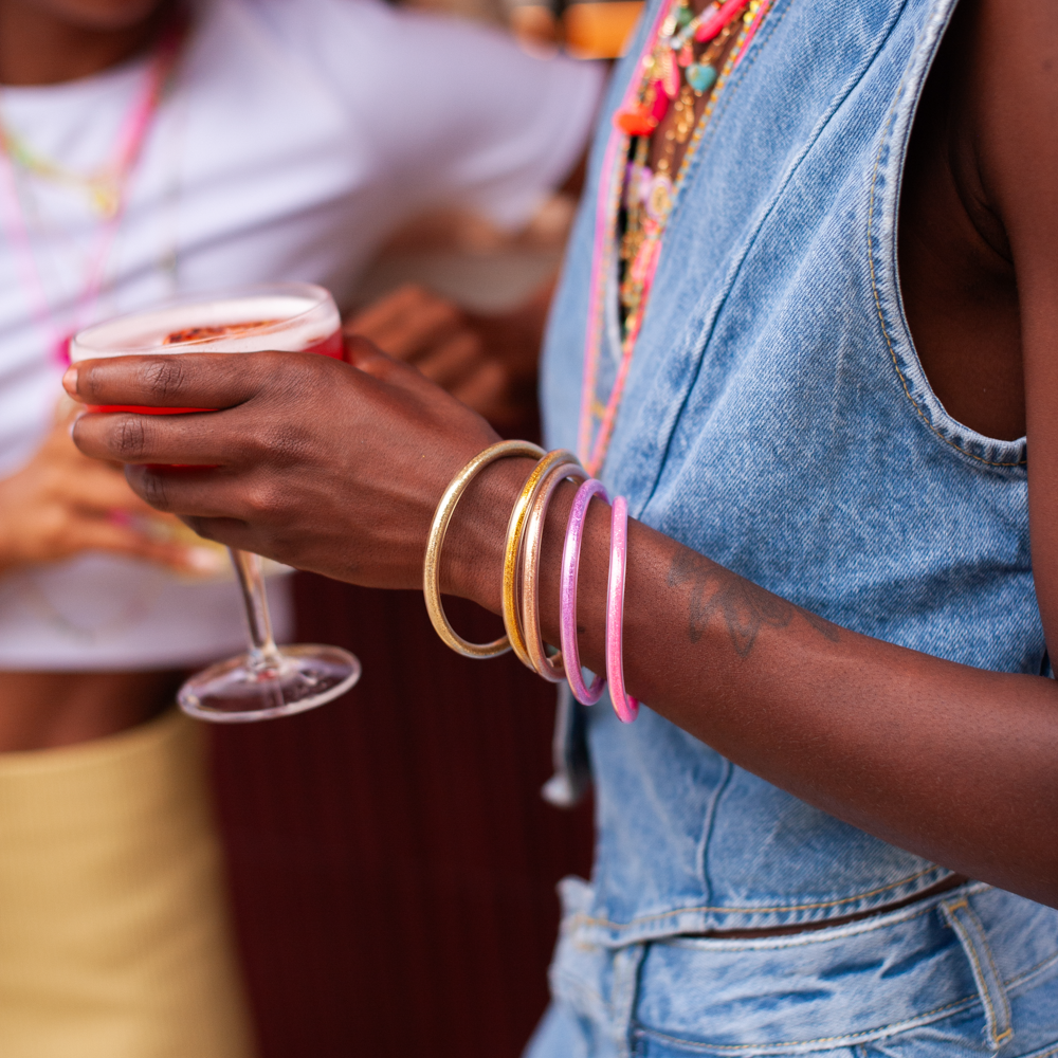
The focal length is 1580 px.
For this image, determine the depth of the gold bangle bracelet located at (532,573). Report lengths in centimeters. Return JSON.

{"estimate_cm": 46}

For this image, determine the depth of point (782,689). Report lengths in centimeters. Return JSON.

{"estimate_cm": 46}

For this image, determine the depth of point (905,562). Report lengths in centimeters. Return JSON.

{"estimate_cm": 49}

For this image, determine the depth of point (594,566). Report lengths in centimeters. Return JSON.

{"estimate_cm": 47}

For this image, determine the depth of point (870,758). Report lengths in centimeters. Return JSON.

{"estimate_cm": 45}

